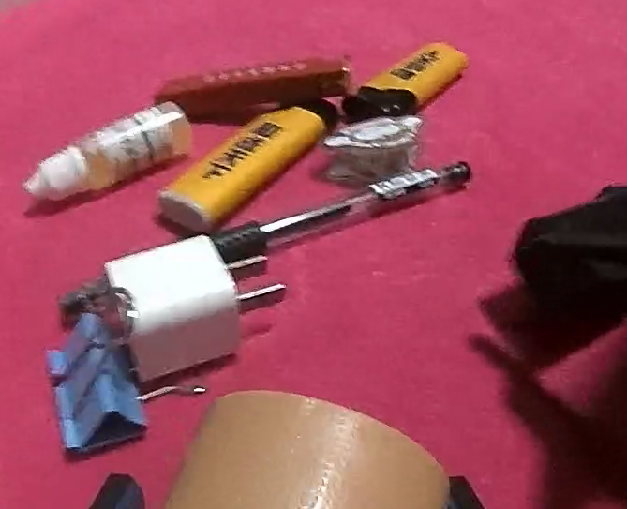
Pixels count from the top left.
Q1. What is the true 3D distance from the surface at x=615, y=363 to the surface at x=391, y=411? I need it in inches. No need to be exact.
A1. 3

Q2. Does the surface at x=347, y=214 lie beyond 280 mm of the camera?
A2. No

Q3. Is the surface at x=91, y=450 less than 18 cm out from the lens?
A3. Yes

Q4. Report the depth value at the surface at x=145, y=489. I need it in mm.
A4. 124

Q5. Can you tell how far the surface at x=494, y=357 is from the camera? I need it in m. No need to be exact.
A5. 0.16

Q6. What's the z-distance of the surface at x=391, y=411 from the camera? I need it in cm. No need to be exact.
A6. 14

